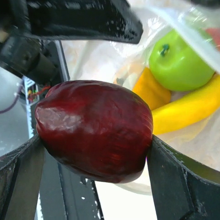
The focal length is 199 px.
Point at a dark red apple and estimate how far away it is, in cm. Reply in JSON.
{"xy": [93, 129], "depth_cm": 11.1}
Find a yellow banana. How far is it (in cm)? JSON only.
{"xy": [193, 104], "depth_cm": 23.6}
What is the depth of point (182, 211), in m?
0.08
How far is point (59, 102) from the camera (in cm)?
11.5
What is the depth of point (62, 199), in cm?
35.5
